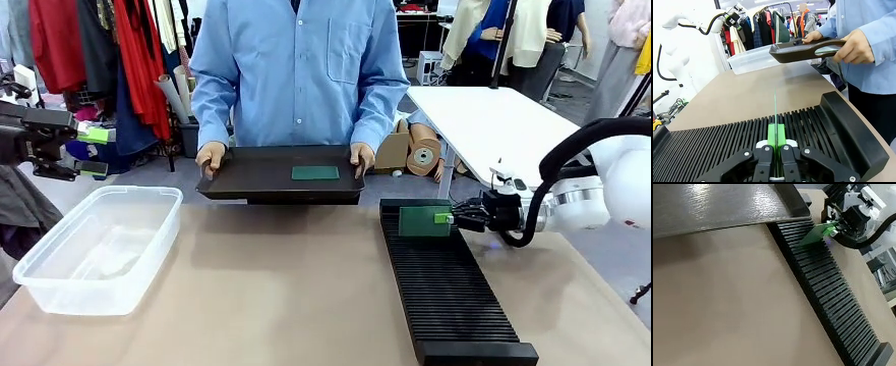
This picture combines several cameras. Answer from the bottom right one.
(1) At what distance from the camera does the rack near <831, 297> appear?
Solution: 77.9 centimetres
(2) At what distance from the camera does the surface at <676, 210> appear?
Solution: 45.2 centimetres
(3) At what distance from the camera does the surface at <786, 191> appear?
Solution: 74.0 centimetres
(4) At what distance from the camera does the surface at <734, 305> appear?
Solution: 56.6 centimetres
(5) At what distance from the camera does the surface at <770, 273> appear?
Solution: 68.1 centimetres
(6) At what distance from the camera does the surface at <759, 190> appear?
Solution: 65.8 centimetres
